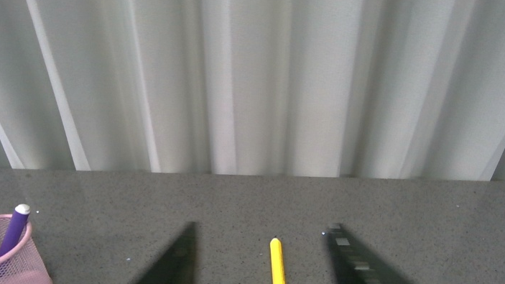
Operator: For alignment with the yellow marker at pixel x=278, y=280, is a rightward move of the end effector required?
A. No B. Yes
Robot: B
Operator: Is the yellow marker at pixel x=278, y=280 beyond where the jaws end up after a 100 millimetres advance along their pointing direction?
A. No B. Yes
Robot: B
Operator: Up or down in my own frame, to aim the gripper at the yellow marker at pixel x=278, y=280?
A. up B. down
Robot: B
